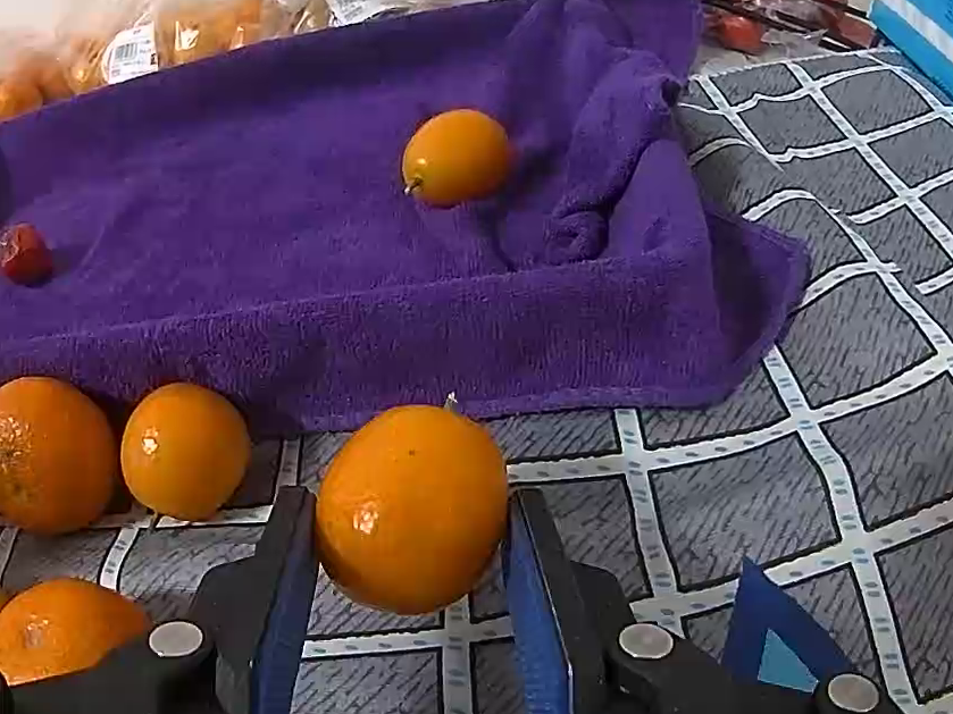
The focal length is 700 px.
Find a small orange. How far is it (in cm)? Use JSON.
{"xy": [412, 503], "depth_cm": 10.5}
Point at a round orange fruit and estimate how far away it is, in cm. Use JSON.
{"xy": [185, 447], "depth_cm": 15.5}
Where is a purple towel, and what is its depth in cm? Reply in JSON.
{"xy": [236, 237], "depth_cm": 25.0}
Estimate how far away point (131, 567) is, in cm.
15.7
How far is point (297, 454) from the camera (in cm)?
17.7
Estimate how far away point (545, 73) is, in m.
0.26
